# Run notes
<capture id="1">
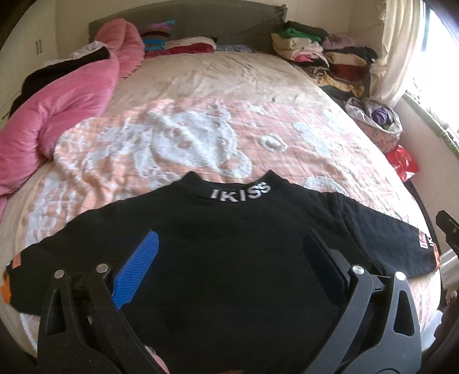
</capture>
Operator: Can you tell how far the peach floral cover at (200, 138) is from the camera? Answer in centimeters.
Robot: 36.0
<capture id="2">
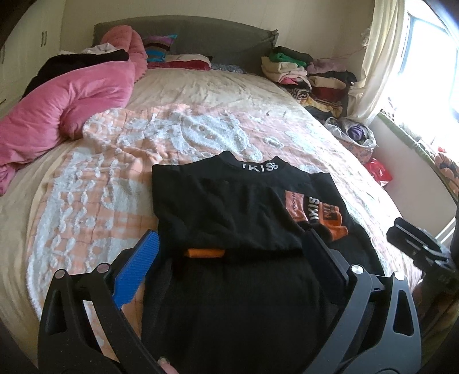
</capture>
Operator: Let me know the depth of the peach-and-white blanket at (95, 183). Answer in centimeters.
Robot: 25.9
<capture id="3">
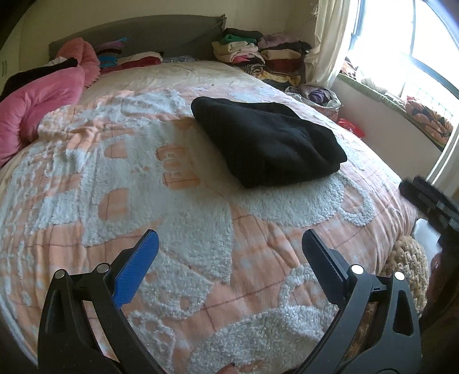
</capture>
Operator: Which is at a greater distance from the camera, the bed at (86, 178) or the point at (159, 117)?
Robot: point at (159, 117)
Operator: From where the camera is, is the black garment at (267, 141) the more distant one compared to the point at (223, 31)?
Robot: No
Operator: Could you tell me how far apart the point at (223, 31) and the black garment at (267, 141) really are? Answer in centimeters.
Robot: 187.0
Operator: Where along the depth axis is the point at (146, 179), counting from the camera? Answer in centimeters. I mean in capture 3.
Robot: 21.2
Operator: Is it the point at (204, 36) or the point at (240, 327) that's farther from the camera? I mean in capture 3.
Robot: point at (204, 36)
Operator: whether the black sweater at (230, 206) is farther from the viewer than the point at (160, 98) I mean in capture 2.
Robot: No
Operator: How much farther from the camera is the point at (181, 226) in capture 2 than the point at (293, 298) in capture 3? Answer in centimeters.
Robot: 8.7
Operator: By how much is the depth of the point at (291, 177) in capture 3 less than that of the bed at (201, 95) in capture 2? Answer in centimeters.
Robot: 52.1
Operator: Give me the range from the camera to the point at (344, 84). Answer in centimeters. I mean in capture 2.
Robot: 143.7
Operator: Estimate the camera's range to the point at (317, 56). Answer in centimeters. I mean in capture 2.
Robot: 178.7
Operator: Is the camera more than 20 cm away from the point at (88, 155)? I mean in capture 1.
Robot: Yes
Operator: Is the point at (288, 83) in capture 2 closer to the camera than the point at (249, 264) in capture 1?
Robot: No
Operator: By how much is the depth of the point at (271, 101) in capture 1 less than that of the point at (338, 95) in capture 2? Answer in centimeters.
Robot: 93.6
